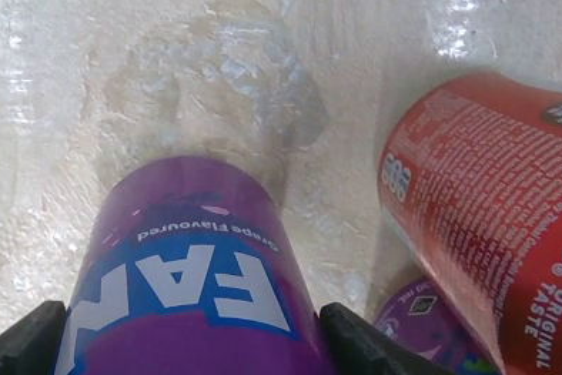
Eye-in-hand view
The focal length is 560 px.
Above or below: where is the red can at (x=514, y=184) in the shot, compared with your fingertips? Above.
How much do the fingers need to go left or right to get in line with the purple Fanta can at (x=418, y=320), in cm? Right by 7.4 cm.
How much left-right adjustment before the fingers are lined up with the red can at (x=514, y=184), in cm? Right by 6.5 cm.
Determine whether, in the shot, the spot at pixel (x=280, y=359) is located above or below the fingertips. Below.
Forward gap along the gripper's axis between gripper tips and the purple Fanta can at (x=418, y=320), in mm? About 19 mm.
